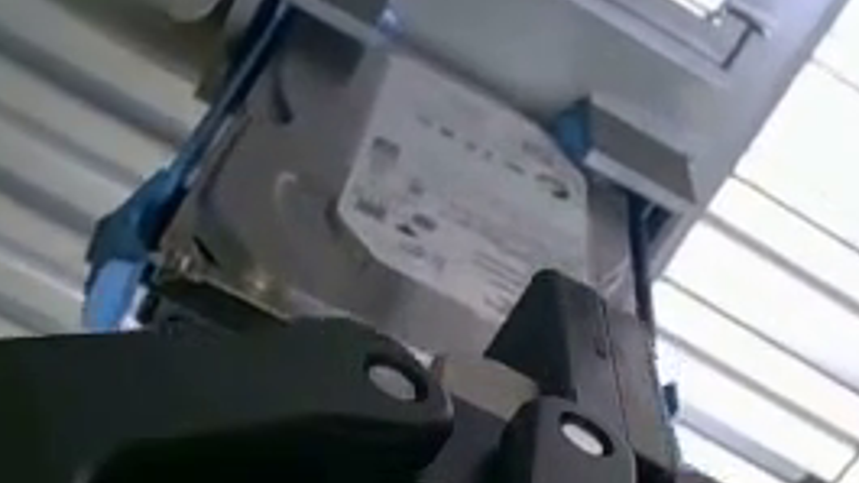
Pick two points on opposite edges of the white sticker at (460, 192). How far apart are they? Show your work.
Actual span: about 5.9 cm
Edges: (360, 142), (589, 257)
Span in pixels = sqrt((589 - 360)^2 + (257 - 142)^2) = 256 px
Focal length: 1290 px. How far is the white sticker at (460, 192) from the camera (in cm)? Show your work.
Depth = focal length * actual span / span in pixels = 1290 * 5.9 / 256 = 29.7 cm
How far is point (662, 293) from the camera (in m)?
0.39
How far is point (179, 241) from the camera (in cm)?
22.4
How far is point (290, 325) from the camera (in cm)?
11.2
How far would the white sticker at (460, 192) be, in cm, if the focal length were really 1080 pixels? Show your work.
Depth = focal length * actual span / span in pixels = 1080 * 5.9 / 256 = 24.9 cm
